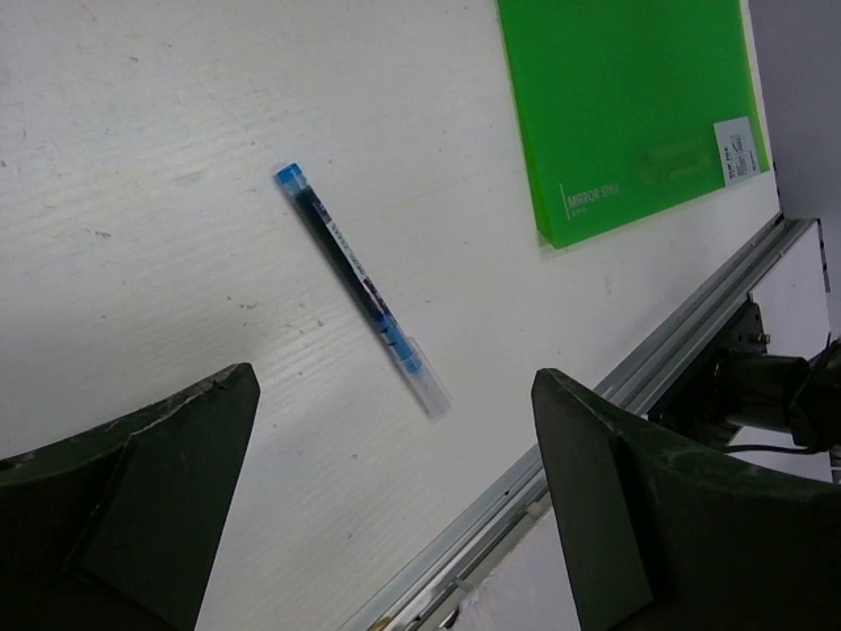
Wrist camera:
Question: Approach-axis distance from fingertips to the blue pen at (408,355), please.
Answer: Roughly 6 centimetres.

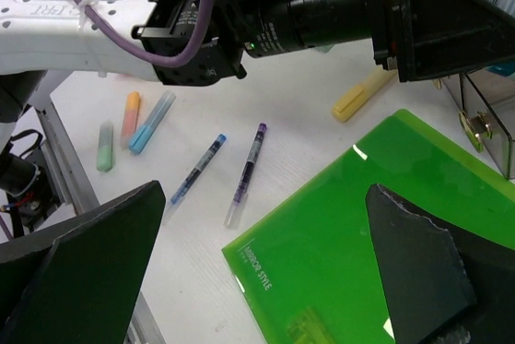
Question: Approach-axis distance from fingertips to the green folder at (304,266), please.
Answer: Roughly 5 centimetres.

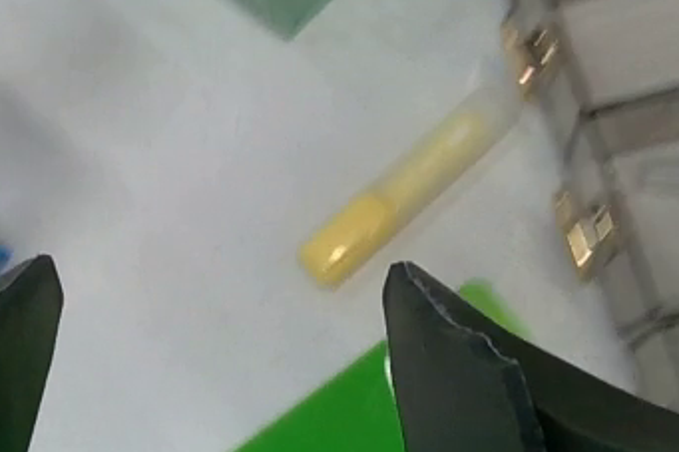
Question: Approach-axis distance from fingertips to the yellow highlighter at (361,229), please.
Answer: Roughly 12 centimetres.

